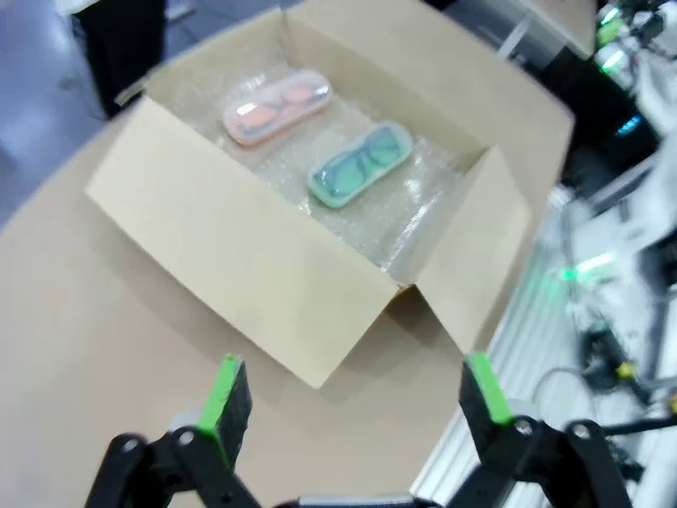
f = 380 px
Question: How much distance separates the camera from the surface at (x=170, y=180) (inches)?
Answer: 14.2 inches

Question: How much distance separates the camera from the surface at (x=105, y=266) (inches)?
Answer: 15.1 inches

Question: How much distance separates the camera from the surface at (x=543, y=54) (inches)?
Answer: 91.2 inches

Question: How much distance separates the camera from the surface at (x=193, y=103) (inches)?
Answer: 17.3 inches

